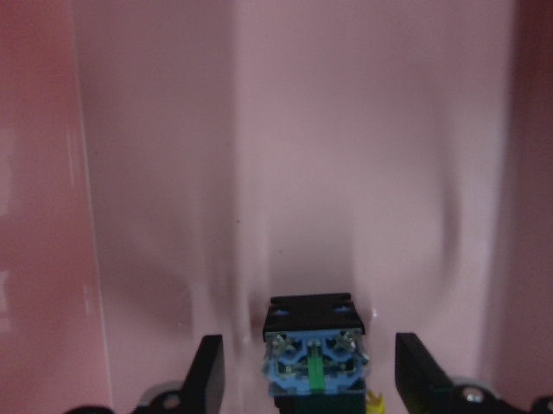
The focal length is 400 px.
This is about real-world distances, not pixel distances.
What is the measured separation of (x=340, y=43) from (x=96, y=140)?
9.6 centimetres

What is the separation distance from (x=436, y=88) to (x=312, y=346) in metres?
0.100

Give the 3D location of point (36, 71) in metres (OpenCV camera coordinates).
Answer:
(-0.078, -0.044, 0.129)

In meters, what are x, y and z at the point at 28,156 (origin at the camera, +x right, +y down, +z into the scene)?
(-0.078, -0.016, 0.126)

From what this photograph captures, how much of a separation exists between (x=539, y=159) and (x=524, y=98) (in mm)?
23

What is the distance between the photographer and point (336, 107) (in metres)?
0.145

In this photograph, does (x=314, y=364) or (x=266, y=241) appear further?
(x=266, y=241)

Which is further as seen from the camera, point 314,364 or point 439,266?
point 439,266

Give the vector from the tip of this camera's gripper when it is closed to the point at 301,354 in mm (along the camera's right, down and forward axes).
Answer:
(-4, -9, -26)

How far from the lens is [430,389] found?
0.116m

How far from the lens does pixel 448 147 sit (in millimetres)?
146

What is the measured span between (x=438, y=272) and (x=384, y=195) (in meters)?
0.038

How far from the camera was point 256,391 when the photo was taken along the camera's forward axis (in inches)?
6.72

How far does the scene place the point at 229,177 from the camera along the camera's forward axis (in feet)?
0.498

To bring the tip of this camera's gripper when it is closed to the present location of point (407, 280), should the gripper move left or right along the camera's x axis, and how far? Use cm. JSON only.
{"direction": "right", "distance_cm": 3.9}

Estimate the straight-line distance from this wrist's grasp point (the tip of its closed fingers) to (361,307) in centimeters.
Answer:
2.8

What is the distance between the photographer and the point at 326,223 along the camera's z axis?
6.07 inches

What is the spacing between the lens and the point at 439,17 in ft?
0.450

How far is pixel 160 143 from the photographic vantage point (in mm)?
150

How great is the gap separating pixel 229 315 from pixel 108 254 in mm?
54

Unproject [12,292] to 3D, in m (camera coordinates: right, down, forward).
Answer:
(-0.079, 0.025, 0.119)

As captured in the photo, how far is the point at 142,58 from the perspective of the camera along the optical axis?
14.4cm

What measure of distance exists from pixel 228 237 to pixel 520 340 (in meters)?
0.124

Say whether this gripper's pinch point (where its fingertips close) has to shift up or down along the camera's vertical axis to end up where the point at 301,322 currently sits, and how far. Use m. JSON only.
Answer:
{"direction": "up", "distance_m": 0.018}
